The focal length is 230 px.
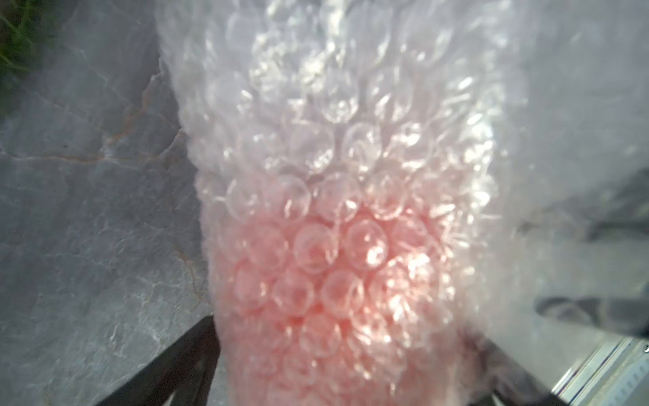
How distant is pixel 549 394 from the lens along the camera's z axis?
0.187 feet

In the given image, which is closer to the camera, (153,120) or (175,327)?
(153,120)

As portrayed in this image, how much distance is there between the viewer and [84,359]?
4.69 inches

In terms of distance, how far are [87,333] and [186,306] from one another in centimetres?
4.8

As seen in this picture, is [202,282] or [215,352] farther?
[202,282]

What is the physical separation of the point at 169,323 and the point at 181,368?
7.4 centimetres

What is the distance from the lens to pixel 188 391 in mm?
75

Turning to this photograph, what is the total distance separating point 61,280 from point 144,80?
9.9 centimetres

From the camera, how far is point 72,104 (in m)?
0.097

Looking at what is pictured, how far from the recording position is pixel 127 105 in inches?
3.99

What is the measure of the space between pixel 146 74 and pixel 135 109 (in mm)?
15

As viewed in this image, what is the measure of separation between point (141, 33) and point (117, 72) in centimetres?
1.9

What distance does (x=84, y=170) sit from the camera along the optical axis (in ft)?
0.336

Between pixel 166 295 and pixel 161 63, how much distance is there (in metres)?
0.108

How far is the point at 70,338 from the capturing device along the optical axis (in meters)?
0.116

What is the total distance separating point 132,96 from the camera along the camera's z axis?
0.101 meters

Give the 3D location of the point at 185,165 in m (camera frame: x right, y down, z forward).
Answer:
(-0.069, -0.016, 0.111)

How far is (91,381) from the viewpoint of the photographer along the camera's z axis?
12.2 cm

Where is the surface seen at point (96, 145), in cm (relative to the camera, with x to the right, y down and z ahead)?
(-10.3, -2.3, 10.2)

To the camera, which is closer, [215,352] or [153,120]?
[215,352]

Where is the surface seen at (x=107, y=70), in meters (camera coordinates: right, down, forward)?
(-0.093, -0.052, 0.097)

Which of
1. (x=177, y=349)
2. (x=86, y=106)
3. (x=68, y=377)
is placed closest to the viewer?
(x=177, y=349)

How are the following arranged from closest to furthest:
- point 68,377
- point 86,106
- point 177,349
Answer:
1. point 177,349
2. point 86,106
3. point 68,377
